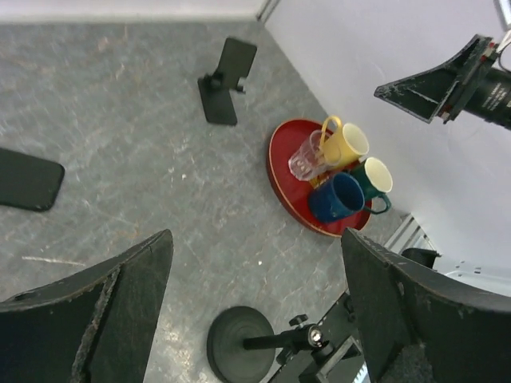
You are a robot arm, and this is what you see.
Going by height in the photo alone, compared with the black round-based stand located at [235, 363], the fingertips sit higher.
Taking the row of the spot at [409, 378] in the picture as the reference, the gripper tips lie above it.
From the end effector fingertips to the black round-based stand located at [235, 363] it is 0.37 m.
